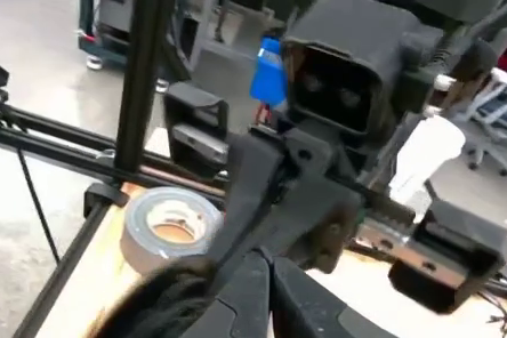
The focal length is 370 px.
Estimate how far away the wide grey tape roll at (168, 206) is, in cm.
51.0
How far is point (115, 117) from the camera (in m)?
2.053
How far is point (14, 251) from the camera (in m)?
1.283
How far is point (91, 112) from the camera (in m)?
2.020
